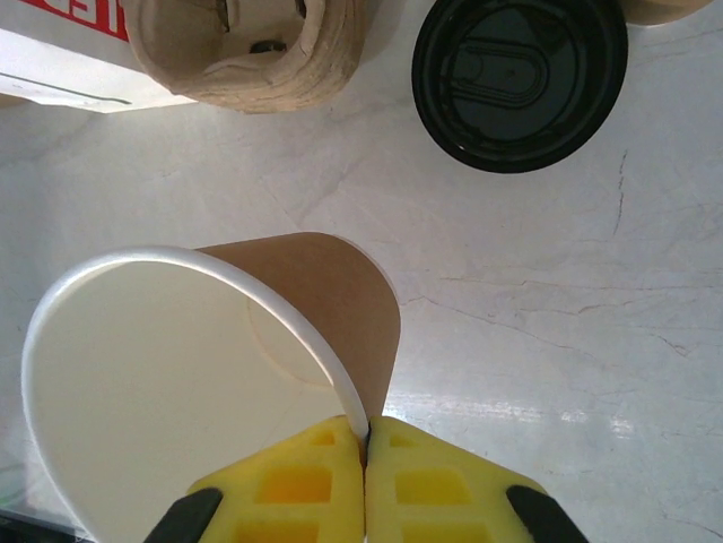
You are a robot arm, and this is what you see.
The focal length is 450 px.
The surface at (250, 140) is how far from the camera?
303 mm.
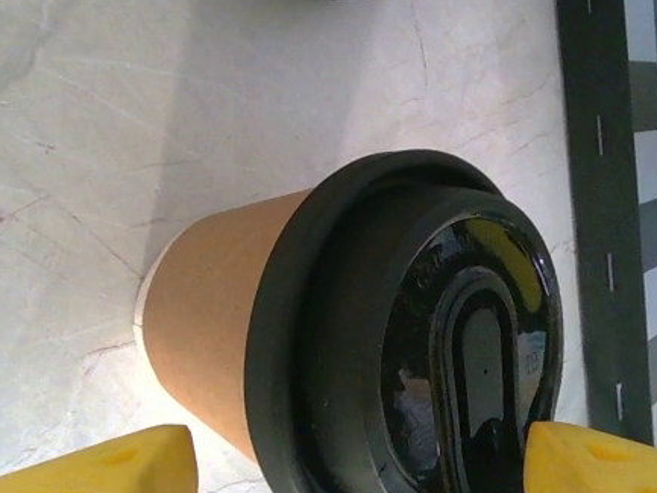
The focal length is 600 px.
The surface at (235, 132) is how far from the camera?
205 mm.
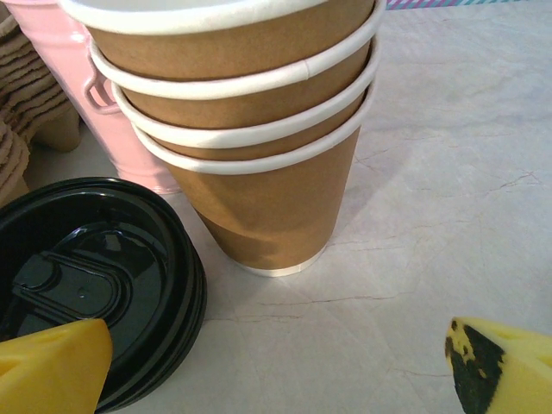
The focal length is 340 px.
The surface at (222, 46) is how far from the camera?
67 mm.
